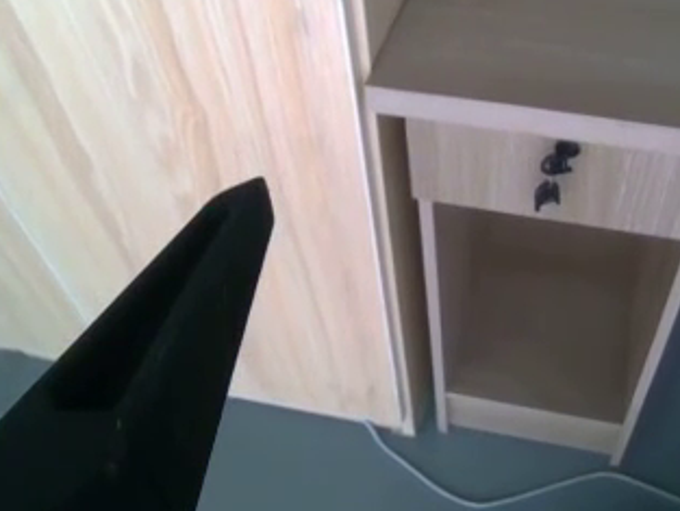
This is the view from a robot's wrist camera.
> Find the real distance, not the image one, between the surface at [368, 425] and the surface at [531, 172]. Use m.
0.580 meters
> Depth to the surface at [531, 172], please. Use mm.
594 millimeters
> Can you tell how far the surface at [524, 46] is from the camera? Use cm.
58.3 centimeters
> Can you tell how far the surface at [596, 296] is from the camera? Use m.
1.016 meters
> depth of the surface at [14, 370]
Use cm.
116.9 centimeters
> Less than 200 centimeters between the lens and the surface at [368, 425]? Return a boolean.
true
